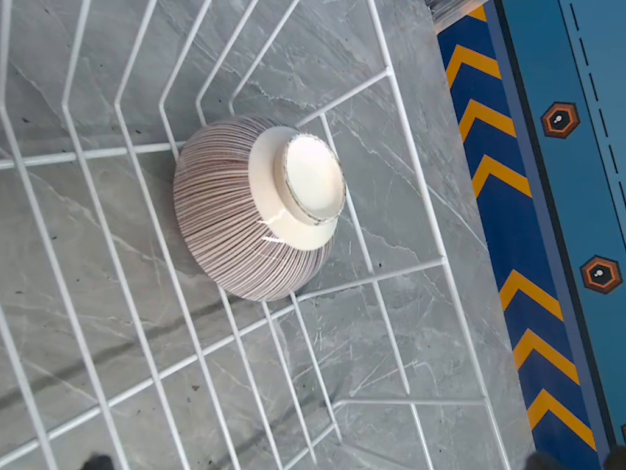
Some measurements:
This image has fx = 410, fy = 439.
What's the 3D distance the point at (193,370) to the point at (376,411)? In cm, please. 17.1 centimeters
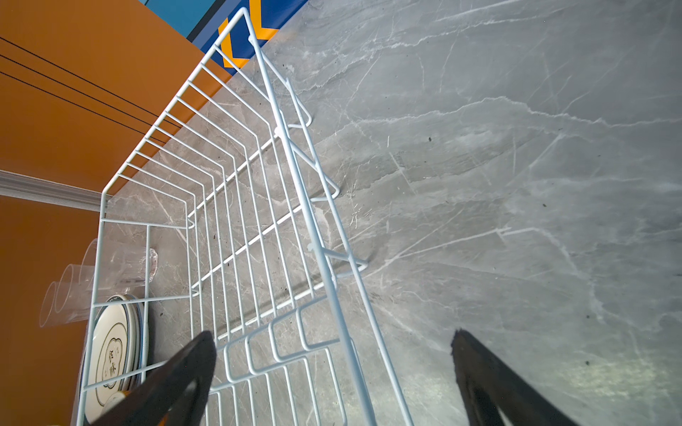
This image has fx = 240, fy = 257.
What's the 3D distance the point at (401,156) to the point at (590,409)? In cm, please. 20.1 centimeters
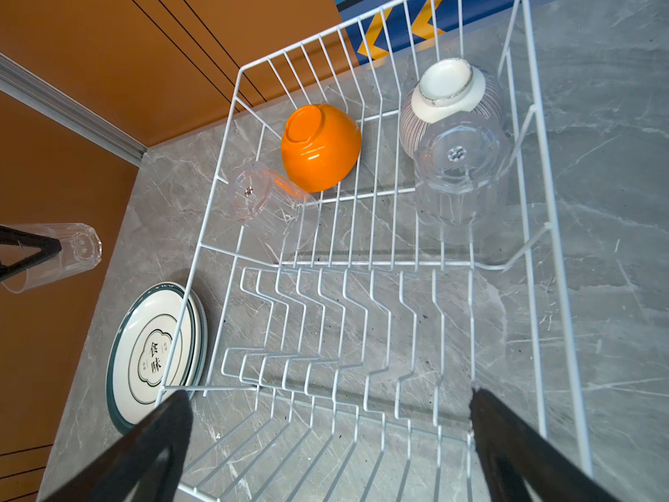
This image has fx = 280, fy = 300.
What's the 3D distance the point at (69,449) to the point at (45,362)? In cm, please. 17.1 centimeters
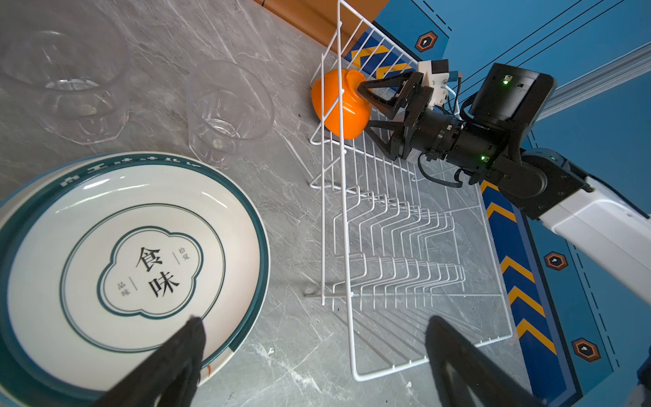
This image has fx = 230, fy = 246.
What's the 3D distance the point at (526,125) to the point at (422,83)? In cm, please. 15.6 centimeters
